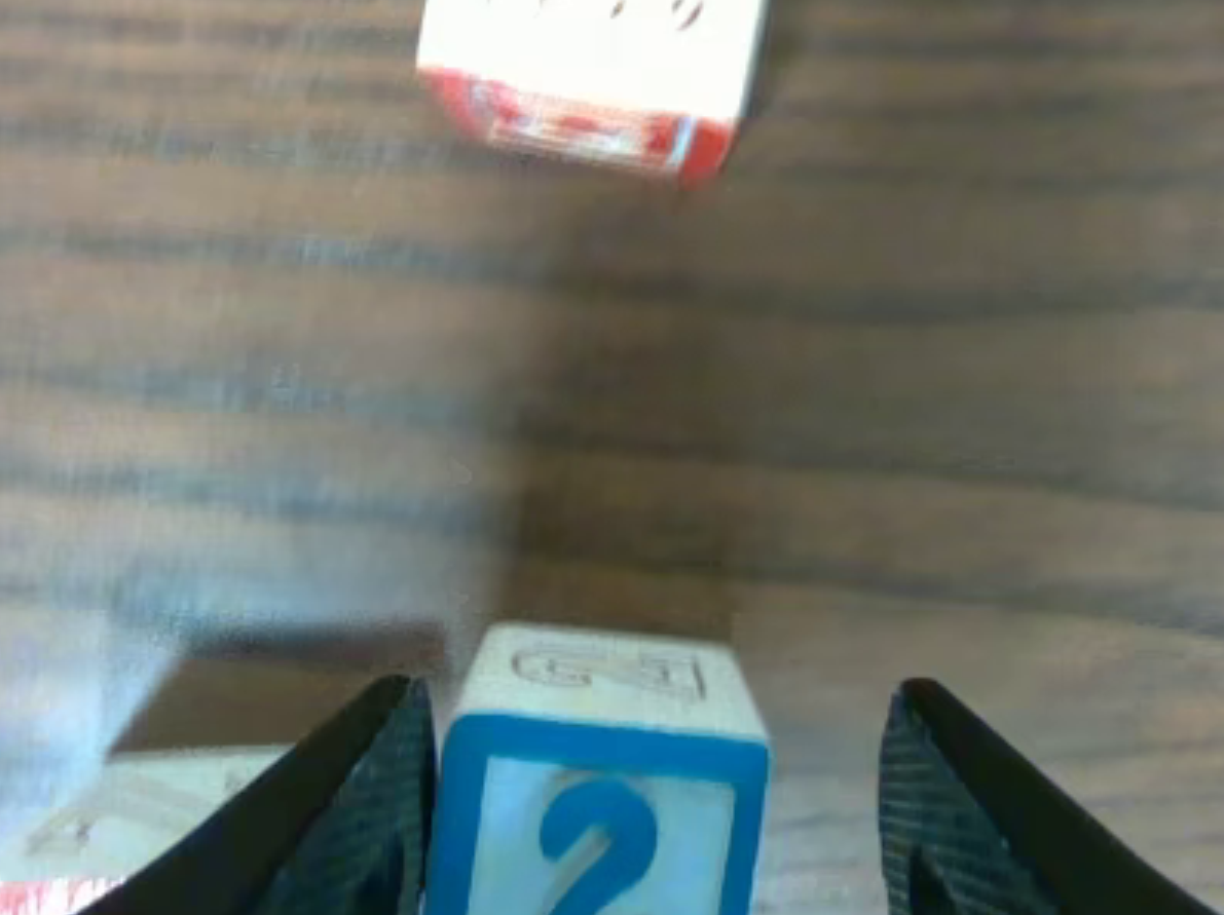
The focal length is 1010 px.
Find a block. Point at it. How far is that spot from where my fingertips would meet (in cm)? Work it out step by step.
Where the fingertips would meet: at (639, 733), depth ≈ 9.5 cm
Block: at (602, 750), depth ≈ 8.1 cm
Forward = object depth - fingertip depth = 8.1 - 9.5 = -1.4 cm
Right of the fingertips ≈ -0.3 cm
Down from the fingertips ≈ -0.4 cm
Total distance = sqrt(forward^2 + right^2 + down^2) = sqrt((-1.4)^2 + (-0.3)^2 + (-0.4)^2) = 1.5 cm
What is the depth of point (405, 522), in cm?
11.9
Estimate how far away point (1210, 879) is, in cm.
12.3
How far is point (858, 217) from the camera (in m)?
0.121
